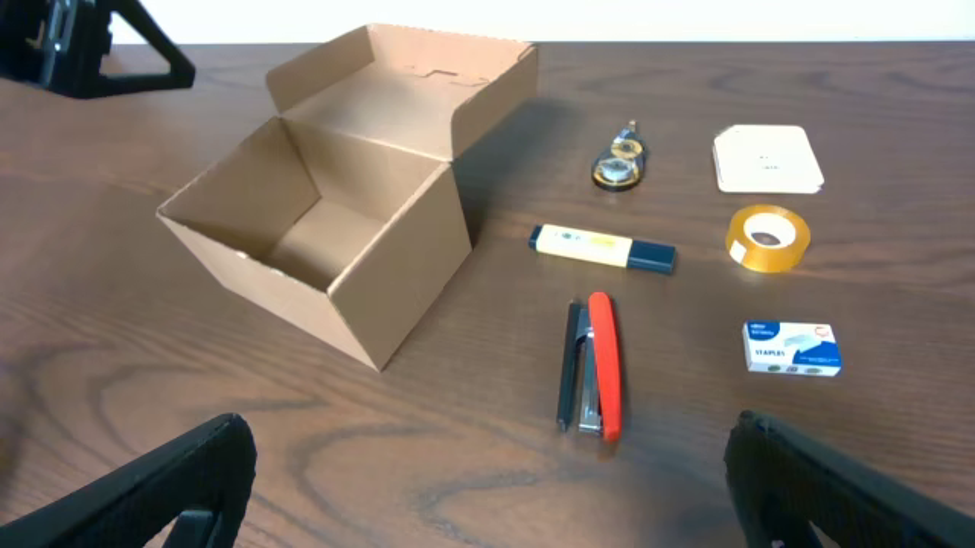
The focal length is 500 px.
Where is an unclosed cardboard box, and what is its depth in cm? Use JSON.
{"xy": [316, 219], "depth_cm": 49.5}
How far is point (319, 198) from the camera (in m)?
0.513
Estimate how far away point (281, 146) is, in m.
0.461
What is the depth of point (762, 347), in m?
0.322
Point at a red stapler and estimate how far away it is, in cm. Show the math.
Position in the image: (590, 329)
Endpoints: (564, 366), (619, 366)
Apparent size = 619 - 564 = 55 px
Actual size ≈ 3.8 cm
Distance from the camera = focal length * actual size / apparent size = 500 * 3.8 / 55 = 34.5 cm
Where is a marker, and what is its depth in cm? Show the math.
Position in the image: (620, 251)
Endpoints: (531, 235), (672, 261)
Apparent size = sqrt((672 - 531)^2 + (261 - 235)^2) = 143 px
Actual size ≈ 11.3 cm
Distance from the camera = focal length * actual size / apparent size = 500 * 11.3 / 143 = 39.5 cm
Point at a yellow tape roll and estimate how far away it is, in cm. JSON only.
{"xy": [770, 235], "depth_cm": 37.5}
